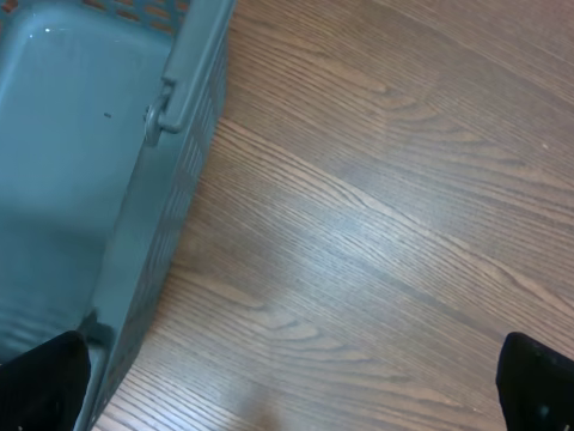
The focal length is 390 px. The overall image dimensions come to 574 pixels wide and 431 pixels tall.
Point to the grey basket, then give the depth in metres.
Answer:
[47, 180], 0.408 metres

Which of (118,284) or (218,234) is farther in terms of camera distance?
(218,234)

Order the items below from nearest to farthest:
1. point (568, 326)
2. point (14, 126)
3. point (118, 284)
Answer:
1. point (118, 284)
2. point (14, 126)
3. point (568, 326)

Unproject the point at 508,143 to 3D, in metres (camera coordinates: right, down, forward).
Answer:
(0.260, -0.085, 0.452)

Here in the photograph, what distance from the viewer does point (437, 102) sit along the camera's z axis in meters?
0.450

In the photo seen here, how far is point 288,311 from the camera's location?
1.406 feet

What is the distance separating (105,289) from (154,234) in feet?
0.096

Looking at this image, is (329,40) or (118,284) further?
(329,40)

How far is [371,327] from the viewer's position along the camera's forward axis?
433 millimetres

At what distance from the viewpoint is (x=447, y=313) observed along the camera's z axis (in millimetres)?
438

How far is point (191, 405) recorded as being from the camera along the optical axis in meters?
0.419

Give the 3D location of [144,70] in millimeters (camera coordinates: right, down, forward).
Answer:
(-153, -156, 416)

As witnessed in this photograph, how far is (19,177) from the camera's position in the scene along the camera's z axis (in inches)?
15.99

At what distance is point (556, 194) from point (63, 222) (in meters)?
0.555

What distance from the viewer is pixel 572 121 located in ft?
1.502

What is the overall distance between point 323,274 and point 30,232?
1.031 feet

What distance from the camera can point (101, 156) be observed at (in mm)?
411

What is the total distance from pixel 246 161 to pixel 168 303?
7.03 inches
